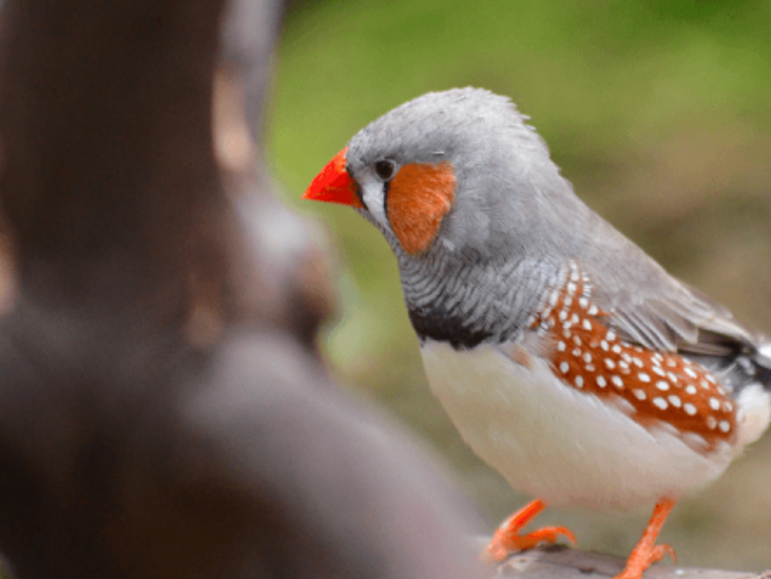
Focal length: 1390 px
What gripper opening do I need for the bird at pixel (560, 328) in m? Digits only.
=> 0.040
